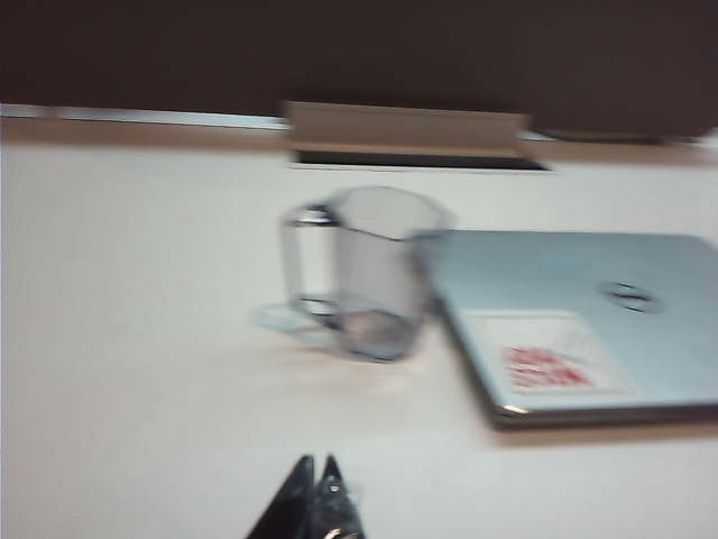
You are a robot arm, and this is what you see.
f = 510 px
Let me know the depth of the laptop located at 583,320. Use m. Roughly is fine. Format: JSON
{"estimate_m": 0.39}
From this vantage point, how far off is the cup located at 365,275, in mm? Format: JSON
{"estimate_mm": 317}
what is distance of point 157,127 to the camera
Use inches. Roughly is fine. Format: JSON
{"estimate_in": 28}
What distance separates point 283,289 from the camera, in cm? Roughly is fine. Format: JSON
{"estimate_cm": 42}
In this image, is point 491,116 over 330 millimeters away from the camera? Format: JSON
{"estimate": true}
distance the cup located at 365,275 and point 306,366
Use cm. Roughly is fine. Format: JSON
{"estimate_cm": 8}
